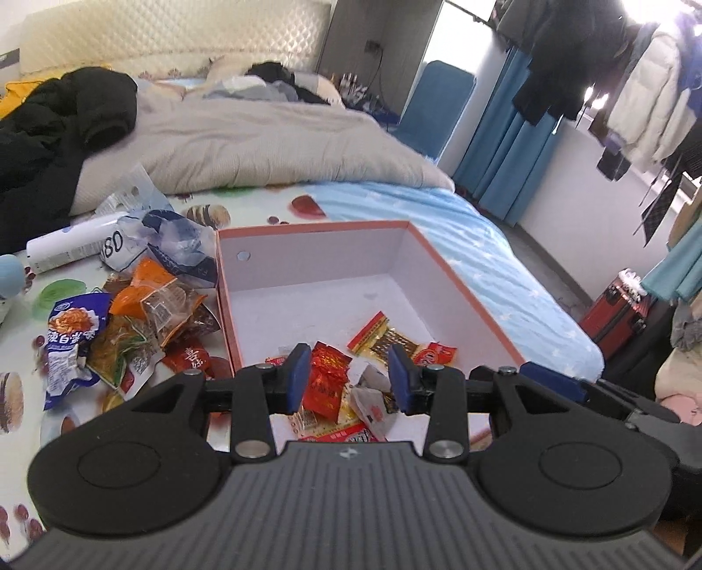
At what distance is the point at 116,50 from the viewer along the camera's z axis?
1.038 m

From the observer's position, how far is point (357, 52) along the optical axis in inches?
69.00

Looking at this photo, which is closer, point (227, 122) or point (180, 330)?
point (180, 330)

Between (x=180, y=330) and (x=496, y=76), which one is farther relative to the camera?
(x=496, y=76)

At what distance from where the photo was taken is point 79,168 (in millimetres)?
470

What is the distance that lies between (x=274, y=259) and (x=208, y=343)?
0.503 feet

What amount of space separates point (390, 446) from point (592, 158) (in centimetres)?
229.0

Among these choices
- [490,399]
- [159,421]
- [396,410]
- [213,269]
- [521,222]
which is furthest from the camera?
[521,222]

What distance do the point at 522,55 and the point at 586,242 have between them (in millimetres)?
1343

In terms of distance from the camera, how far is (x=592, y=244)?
1.727m

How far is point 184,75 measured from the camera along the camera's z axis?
1.353 m

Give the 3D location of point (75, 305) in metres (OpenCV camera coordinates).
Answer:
(-0.384, 0.043, 0.337)

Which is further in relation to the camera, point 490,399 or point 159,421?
point 490,399

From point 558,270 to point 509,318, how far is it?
5.924 feet

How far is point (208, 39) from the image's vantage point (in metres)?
1.286

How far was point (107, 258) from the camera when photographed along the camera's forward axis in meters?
0.409

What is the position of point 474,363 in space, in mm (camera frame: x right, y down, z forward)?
(172, 123, 422)

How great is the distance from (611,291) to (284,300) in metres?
1.542

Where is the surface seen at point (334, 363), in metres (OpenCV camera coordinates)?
(-0.020, 0.111, 0.400)

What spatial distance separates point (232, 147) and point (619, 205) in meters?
2.105

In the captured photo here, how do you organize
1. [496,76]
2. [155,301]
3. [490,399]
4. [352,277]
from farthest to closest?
[496,76] → [352,277] → [155,301] → [490,399]

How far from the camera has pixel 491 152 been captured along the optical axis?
6.958 ft

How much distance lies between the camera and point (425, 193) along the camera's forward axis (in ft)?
2.885
